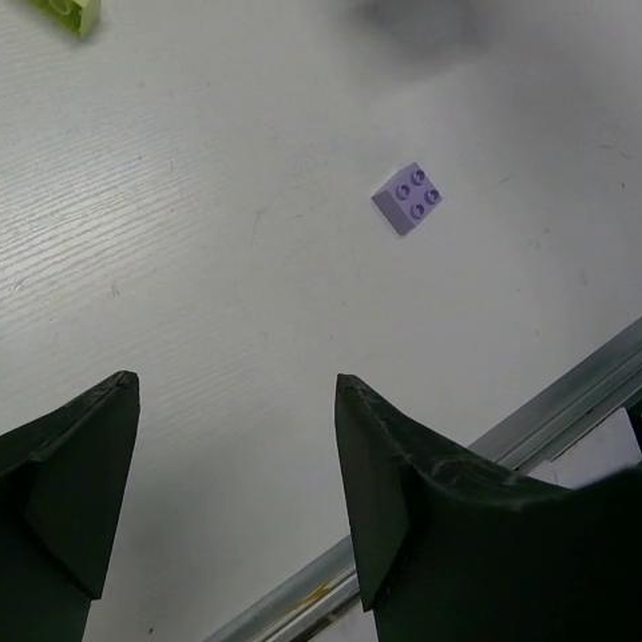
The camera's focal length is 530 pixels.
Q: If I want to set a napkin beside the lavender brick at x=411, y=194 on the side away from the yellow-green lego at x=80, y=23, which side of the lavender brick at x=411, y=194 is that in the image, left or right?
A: right
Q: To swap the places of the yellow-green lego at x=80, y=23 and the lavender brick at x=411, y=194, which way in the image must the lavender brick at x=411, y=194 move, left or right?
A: left
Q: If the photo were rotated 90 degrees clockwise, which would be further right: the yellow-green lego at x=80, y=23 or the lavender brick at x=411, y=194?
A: the yellow-green lego
